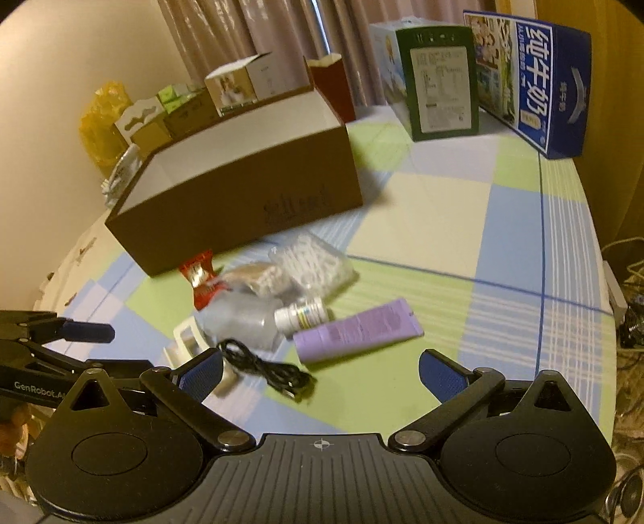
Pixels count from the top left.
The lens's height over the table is twenty-four centimetres.
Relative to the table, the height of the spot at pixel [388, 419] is zero centimetres.
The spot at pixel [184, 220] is seven centimetres above the table.
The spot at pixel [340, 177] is five centimetres above the table.
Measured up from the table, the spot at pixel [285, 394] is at zero centimetres.
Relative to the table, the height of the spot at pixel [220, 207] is seven centimetres.
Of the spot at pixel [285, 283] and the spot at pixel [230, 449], the spot at pixel [230, 449] is higher.
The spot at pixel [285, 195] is five centimetres above the table.
